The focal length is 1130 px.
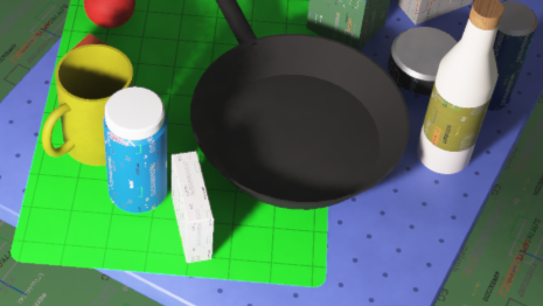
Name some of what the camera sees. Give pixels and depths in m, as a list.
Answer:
- jar (136,150): 1.100 m
- box (192,207): 1.112 m
- can (418,57): 1.309 m

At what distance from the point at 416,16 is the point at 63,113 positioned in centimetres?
46.8

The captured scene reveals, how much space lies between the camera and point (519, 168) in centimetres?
242.7

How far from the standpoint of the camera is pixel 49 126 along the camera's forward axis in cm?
114.9

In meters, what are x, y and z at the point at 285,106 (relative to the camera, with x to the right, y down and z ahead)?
(0.016, -0.053, 1.290)

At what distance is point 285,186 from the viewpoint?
4.011ft

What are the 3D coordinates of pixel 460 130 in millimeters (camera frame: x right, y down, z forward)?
(199, -24, 1191)

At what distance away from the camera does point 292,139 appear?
4.141 ft

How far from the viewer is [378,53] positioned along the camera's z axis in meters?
1.357

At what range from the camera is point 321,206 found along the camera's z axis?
1.188 meters

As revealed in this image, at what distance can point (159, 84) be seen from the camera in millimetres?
1303

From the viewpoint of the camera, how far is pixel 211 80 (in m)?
1.266
